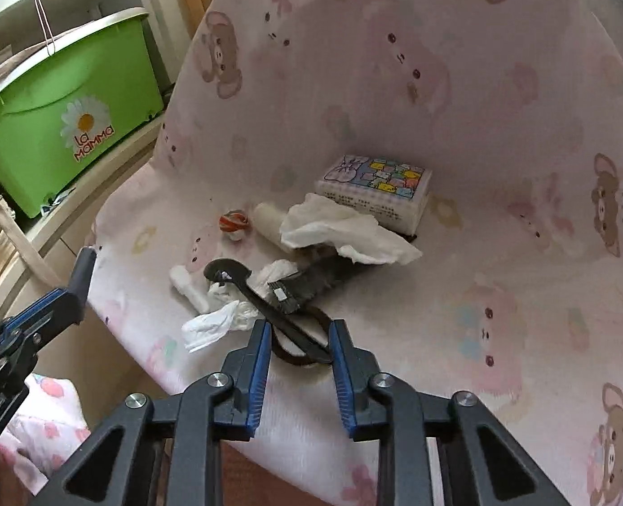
Estimate the distance between the camera and the spot at (271, 316). Use cm.
14.1cm

Point to a black spoon, then give the depth in cm.
(226, 273), 16.6cm

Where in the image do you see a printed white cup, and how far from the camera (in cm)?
printed white cup not found

Say the depth of the spot at (212, 257). Use cm.
19.9cm

